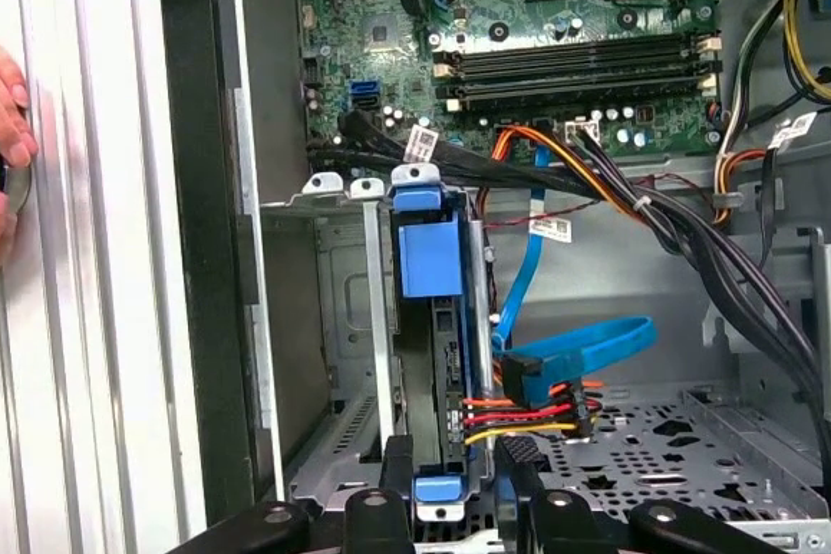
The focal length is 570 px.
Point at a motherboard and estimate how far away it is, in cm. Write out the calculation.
Location: (467, 15)
Endpoints: (300, 25), (715, 25)
Apparent span = 715 - 300 = 415 px
Physical span ~ 24.5 cm
Distance = focal length * physical span / apparent span = 570 * 24.5 / 415 = 33.7 cm
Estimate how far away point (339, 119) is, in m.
0.32
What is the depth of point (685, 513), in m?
0.11
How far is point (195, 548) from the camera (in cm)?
9.6
